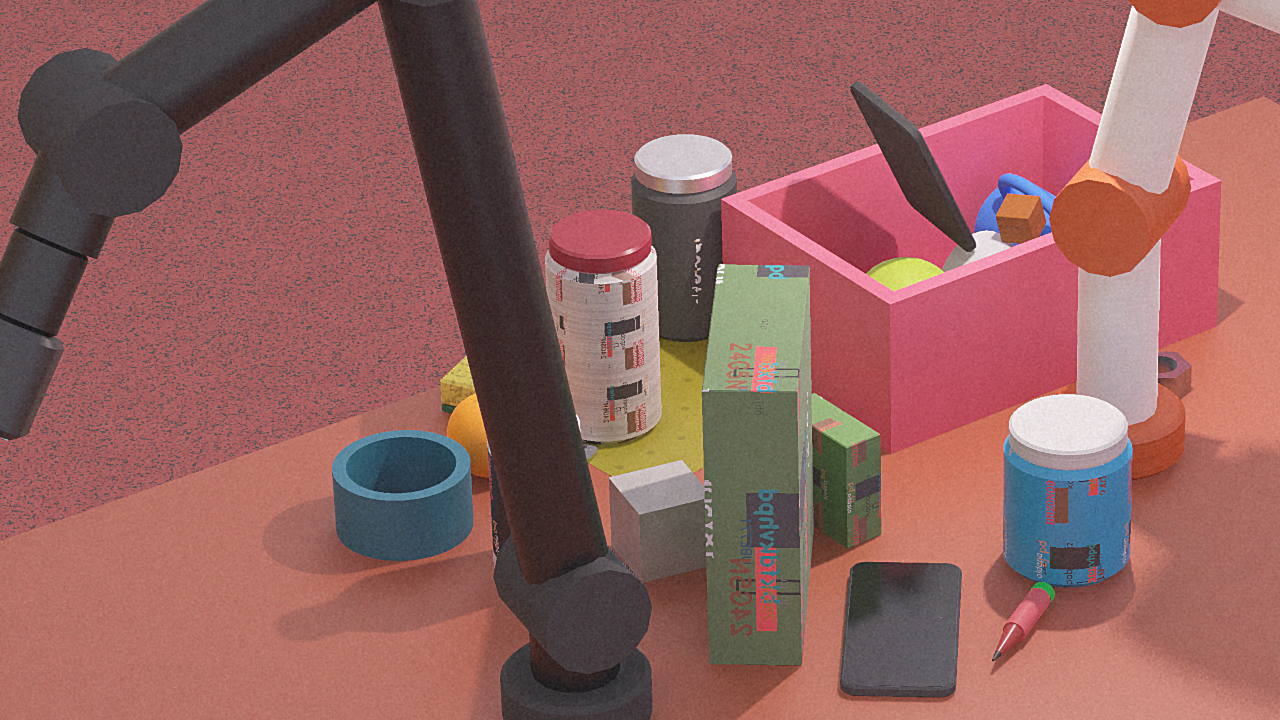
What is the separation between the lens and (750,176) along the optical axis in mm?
5304

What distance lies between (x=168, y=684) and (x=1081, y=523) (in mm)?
614

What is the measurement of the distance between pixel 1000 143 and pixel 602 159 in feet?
5.397

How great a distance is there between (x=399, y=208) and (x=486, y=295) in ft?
7.316

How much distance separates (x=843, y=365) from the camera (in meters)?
3.541

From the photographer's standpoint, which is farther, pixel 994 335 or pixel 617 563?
pixel 994 335

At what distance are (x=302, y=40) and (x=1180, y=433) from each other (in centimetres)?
83.4

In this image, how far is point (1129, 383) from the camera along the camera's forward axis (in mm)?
3464

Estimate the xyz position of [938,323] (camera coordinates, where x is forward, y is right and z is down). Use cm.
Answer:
(350.1, 20.8, -2.5)

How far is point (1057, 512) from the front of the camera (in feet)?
10.924

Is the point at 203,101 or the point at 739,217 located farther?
the point at 739,217

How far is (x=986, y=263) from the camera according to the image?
351.3 centimetres

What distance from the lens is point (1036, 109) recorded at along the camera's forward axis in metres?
3.742

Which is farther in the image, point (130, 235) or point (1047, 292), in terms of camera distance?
point (130, 235)

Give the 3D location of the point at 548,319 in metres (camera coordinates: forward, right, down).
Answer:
(3.077, -0.056, -0.025)

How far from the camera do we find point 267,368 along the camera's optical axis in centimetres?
497.4

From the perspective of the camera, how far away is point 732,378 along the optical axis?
3.205 metres
